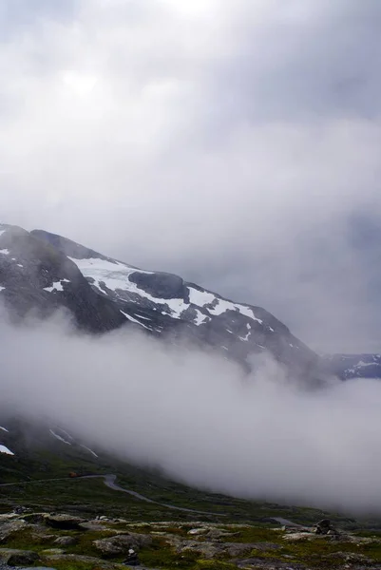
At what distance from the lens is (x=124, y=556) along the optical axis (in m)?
52.9

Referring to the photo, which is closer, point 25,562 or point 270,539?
point 25,562

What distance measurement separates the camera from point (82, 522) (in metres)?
74.0

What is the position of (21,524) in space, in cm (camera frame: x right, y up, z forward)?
(-2526, -3584, 6919)

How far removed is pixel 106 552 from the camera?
52.7m

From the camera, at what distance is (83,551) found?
171 feet

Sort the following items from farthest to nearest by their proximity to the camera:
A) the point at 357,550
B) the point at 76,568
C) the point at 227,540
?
the point at 227,540 → the point at 357,550 → the point at 76,568

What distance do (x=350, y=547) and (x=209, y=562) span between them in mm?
23480

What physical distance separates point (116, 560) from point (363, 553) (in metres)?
29.2

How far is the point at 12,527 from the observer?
6731 cm

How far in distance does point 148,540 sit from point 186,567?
16.3 meters

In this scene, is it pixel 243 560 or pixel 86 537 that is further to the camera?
pixel 86 537

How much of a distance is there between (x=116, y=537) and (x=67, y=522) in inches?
624

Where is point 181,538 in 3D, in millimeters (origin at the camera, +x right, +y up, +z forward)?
(-1216, -36012, 65875)

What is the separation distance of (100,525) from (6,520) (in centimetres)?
1721

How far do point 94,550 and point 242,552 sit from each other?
57.1ft

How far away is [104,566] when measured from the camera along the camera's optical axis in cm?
4225

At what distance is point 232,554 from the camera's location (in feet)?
178

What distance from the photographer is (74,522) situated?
72500 millimetres

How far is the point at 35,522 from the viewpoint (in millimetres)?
73188

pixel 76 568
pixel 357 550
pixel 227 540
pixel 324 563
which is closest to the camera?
pixel 76 568

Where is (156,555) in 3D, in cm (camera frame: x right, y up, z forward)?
(-384, -3038, 5206)

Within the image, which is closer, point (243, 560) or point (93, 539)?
point (243, 560)
